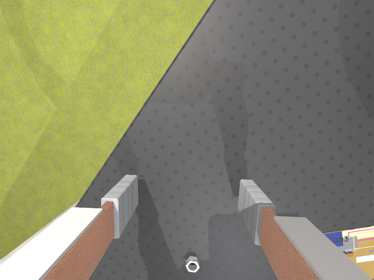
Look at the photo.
Relative to the camera, is the surface at [97, 156] nearer than the surface at [193, 121]? Answer: No
Looking at this photo, is the surface at [173, 197] or the surface at [154, 47] farther from where the picture was taken? Answer: The surface at [154, 47]
Checking: how far is the nut at [192, 267] from my camera right now (millimetres)? Answer: 146 mm
